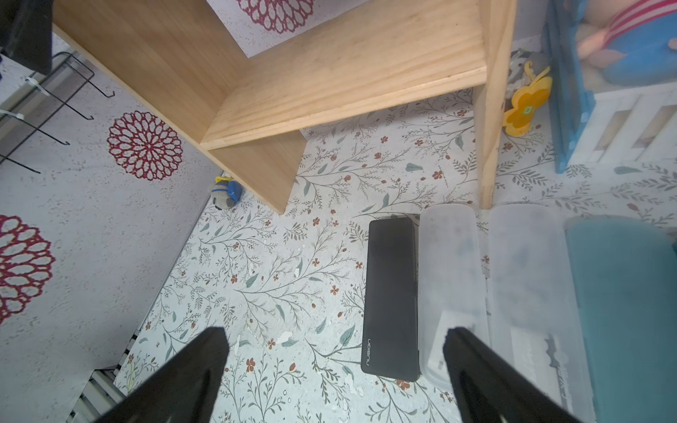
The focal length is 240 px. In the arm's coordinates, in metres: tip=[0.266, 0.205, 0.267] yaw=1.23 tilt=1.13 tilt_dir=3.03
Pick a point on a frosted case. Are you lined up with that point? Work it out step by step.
Frosted case: pixel (452, 270)
Where the gripper would land if it went straight down: (431, 372)
Gap right in the image: about 0.052 m
Gap up in the image: about 0.105 m
Image right, in the arm's axes = (cos(yaw), sin(yaw)) = (cos(1.23), sin(1.23)) = (0.334, 0.942)
Image up, in the arm's axes = (-sin(yaw), cos(yaw)) = (-0.942, 0.334)
Move = gap right * image right + gap up * image up = 0.052 * (0.334, 0.942) + 0.105 * (-0.942, 0.334) = (-0.082, 0.084) m
Goal = tip + move = (0.266, 0.205) + (-0.082, 0.084) = (0.184, 0.289) m
Distance to move = sqrt((-0.082)^2 + 0.084^2) = 0.117 m
Lined up (within 0.02 m)? 0.117 >= 0.02, so no
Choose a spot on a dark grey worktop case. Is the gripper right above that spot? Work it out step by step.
Dark grey worktop case: pixel (391, 293)
Where the gripper would land if it went straight down: (431, 372)
Gap right in the image: about -0.030 m
Gap up in the image: about 0.085 m
Image right, in the arm's axes = (cos(yaw), sin(yaw)) = (cos(1.23), sin(1.23)) = (0.334, 0.942)
Image up, in the arm's axes = (-sin(yaw), cos(yaw)) = (-0.942, 0.334)
Move = gap right * image right + gap up * image up = -0.030 * (0.334, 0.942) + 0.085 * (-0.942, 0.334) = (-0.090, 0.000) m
Goal = tip + move = (0.266, 0.205) + (-0.090, 0.000) = (0.176, 0.205) m
Distance to move = sqrt((-0.090)^2 + 0.000^2) = 0.090 m
Lined up (within 0.02 m)? 0.090 >= 0.02, so no
